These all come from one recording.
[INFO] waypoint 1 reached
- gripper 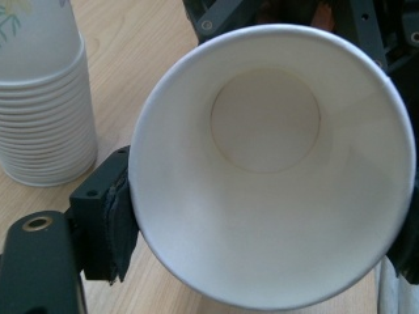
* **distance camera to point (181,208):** 3.8 in.
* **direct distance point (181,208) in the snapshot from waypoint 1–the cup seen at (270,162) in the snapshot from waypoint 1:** 2.7 in.
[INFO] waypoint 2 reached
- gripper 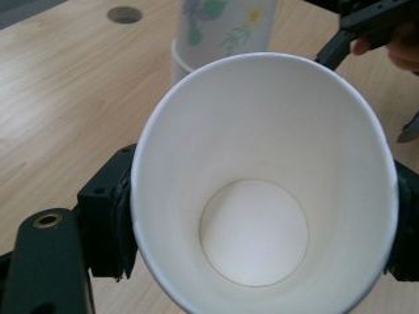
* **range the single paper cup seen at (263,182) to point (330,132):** 2.1 in.
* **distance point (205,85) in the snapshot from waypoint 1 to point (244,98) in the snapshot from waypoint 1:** 1.6 in.
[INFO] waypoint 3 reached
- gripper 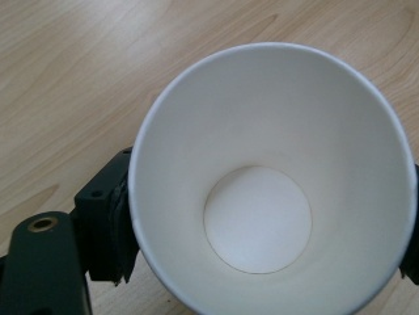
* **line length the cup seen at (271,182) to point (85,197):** 3.6 in.
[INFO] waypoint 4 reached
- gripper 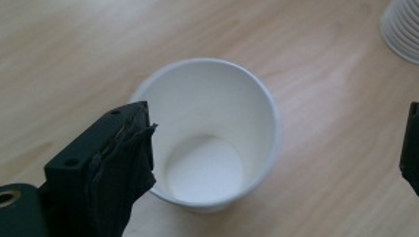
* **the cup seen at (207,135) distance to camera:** 8.9 in.
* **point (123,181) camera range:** 3.2 in.
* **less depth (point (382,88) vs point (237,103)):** Point (237,103).
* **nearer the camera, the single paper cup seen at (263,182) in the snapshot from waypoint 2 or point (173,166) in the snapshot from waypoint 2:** Point (173,166) in the snapshot from waypoint 2.
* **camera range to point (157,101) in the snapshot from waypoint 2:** 12.5 in.
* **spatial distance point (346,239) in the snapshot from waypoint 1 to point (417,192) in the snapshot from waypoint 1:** 1.0 in.
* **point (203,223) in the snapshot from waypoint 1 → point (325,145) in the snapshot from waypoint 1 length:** 2.4 in.
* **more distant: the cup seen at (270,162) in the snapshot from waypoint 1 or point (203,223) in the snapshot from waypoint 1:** The cup seen at (270,162) in the snapshot from waypoint 1.
